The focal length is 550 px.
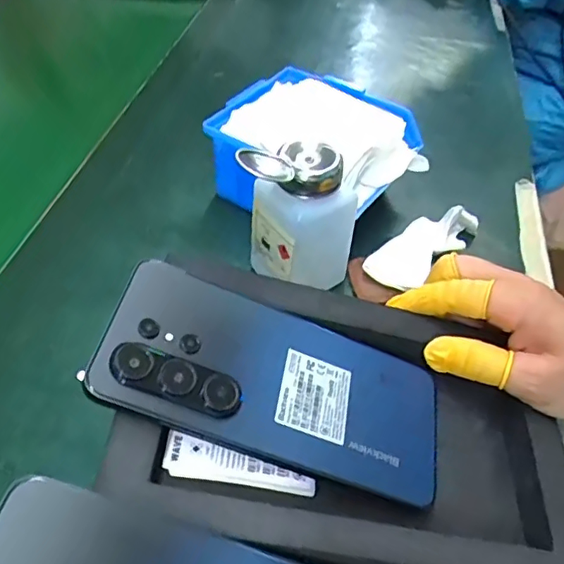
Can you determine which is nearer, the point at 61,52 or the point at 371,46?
the point at 371,46

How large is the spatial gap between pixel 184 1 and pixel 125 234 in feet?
2.014

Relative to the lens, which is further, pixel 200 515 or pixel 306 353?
pixel 306 353

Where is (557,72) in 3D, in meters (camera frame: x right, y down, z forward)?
(0.479, -0.365, 0.964)

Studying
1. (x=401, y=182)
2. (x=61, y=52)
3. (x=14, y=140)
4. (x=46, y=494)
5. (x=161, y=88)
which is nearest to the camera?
(x=46, y=494)

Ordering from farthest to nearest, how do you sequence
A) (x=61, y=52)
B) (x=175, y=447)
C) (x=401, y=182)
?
(x=61, y=52)
(x=401, y=182)
(x=175, y=447)

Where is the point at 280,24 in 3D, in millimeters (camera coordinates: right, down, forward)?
(-2, -420, 904)

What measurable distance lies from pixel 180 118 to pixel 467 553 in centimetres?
49.8

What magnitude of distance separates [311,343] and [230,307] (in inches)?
1.80

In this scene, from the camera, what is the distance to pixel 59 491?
0.658ft

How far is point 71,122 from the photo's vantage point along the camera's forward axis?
114.3cm

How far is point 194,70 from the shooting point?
2.112 ft

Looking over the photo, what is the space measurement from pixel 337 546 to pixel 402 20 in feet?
2.574

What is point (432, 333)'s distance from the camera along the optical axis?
12.12 inches

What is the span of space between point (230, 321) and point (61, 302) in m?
0.167

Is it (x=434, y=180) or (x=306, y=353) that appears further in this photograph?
(x=434, y=180)

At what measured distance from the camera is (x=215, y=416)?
0.242 m

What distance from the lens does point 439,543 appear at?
0.775 feet

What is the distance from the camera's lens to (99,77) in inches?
42.00

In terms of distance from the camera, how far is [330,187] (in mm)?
329

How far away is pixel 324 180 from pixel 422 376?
124 mm

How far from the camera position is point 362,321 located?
0.302 meters

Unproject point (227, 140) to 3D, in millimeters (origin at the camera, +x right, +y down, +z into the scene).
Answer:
(-40, -104, 409)
